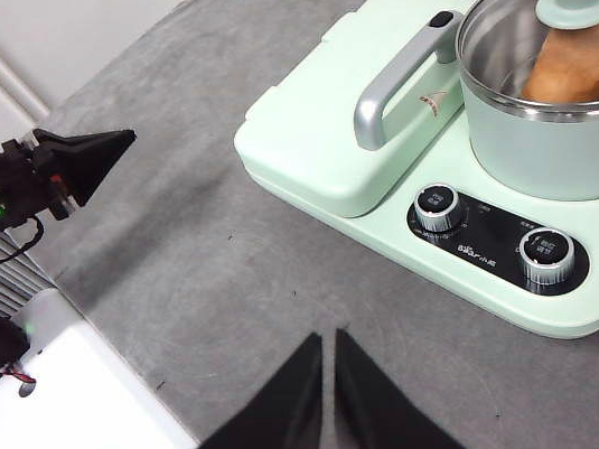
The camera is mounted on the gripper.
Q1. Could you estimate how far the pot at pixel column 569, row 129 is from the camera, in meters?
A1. 0.304 m.

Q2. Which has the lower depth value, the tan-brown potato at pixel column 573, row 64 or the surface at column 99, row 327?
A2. The tan-brown potato at pixel column 573, row 64.

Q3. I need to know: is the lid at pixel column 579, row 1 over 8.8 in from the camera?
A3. Yes.

